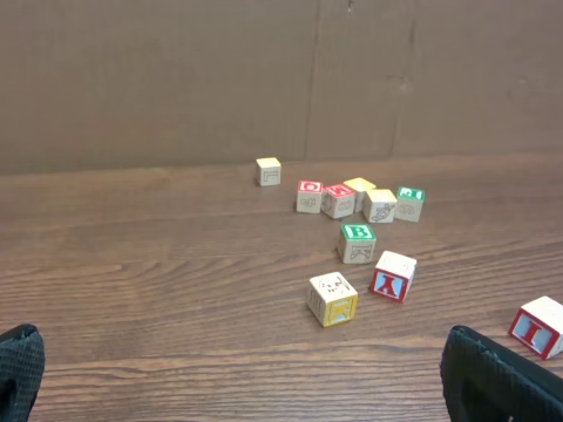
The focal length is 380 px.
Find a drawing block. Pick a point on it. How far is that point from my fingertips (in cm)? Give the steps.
Where the fingertips would meet: at (234, 346), depth ≈ 9.5 cm
Drawing block: at (547, 326), depth ≈ 27.6 cm
Forward = object depth - fingertip depth = 27.6 - 9.5 = 18.1 cm
Right of the fingertips ≈ 22.8 cm
Down from the fingertips ≈ 5.0 cm
Distance = √(forward² + right² + down²) = √(18.1² + 22.8² + 5.0²) = 29.5 cm
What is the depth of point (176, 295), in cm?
35.2
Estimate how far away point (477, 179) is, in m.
0.543
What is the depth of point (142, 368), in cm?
28.5
